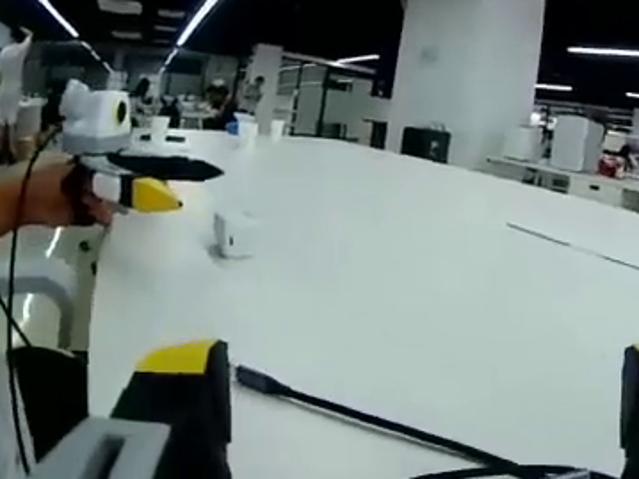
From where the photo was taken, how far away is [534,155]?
2577 mm

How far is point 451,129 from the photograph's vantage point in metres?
3.042

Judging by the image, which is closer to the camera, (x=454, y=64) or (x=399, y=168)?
(x=399, y=168)

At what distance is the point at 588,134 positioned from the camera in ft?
6.685

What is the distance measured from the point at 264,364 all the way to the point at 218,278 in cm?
12.1

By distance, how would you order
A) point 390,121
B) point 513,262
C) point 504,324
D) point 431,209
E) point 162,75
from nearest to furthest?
1. point 504,324
2. point 513,262
3. point 431,209
4. point 390,121
5. point 162,75

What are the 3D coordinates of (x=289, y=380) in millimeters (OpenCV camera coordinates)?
(-20, 79, 202)

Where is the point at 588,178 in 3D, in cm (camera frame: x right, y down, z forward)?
(176.7, -37.0, 200.9)

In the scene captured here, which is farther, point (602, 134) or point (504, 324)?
point (602, 134)

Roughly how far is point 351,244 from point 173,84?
633.2 centimetres

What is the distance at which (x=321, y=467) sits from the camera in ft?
0.474

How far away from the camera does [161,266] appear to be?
12.62 inches

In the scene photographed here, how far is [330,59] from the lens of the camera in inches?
204.74

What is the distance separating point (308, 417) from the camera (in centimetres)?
17.5

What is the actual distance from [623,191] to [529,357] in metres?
2.407

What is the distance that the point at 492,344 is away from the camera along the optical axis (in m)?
0.240

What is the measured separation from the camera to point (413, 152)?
3129 millimetres

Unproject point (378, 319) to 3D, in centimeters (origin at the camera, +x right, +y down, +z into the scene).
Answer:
(4.2, 6.0, 27.4)

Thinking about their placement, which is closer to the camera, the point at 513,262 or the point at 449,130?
the point at 513,262

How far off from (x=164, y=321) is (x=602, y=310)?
36.7 centimetres

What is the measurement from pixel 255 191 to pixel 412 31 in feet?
11.526

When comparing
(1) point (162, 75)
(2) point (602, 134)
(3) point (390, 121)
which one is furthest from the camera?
(1) point (162, 75)

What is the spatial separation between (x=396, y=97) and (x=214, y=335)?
3.806m
